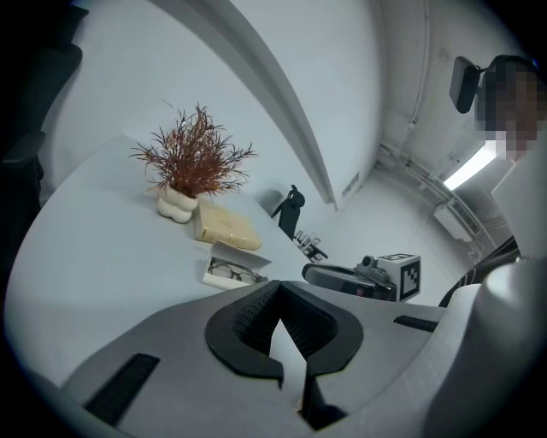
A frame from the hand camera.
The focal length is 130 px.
farther one between the spot at pixel [262, 150] and the spot at pixel [366, 263] - The spot at pixel [262, 150].
farther one between the spot at pixel [344, 193] and the spot at pixel [224, 225] - The spot at pixel [344, 193].
farther one between the spot at pixel [380, 216] and the spot at pixel [308, 148] - The spot at pixel [380, 216].
